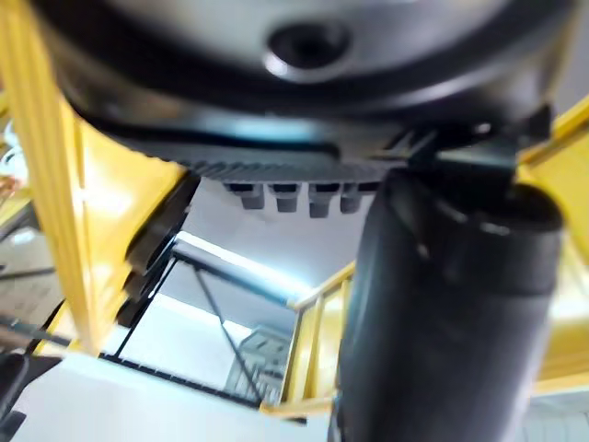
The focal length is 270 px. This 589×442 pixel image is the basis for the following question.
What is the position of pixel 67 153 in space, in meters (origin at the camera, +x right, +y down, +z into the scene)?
(-0.202, -0.069, 0.228)

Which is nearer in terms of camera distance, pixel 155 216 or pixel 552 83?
pixel 552 83

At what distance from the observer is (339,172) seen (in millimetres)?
66

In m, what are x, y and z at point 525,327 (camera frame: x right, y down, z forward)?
(0.035, 0.015, 0.044)

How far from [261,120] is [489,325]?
52 mm

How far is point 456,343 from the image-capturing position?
4.7 cm

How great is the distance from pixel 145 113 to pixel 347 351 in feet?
0.215

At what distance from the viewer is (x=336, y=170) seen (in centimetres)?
6.4

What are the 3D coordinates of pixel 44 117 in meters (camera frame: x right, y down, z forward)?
(-0.196, -0.088, 0.200)

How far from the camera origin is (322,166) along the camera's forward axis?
6.1 cm

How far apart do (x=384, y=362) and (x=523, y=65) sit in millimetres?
56

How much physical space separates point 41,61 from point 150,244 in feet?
1.571

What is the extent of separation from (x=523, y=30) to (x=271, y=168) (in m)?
0.049

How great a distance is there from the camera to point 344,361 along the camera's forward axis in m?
0.069

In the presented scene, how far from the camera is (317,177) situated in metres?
0.070

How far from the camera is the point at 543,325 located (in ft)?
0.147

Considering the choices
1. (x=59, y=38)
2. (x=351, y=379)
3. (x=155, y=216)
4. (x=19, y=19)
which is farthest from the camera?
(x=155, y=216)

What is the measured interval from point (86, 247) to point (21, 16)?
301 mm

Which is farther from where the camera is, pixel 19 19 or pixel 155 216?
pixel 155 216

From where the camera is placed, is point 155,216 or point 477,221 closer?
point 477,221

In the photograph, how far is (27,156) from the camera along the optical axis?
0.238 metres

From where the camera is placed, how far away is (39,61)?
6.43 inches

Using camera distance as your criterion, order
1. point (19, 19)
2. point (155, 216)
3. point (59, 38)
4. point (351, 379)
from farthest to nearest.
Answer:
point (155, 216), point (19, 19), point (351, 379), point (59, 38)
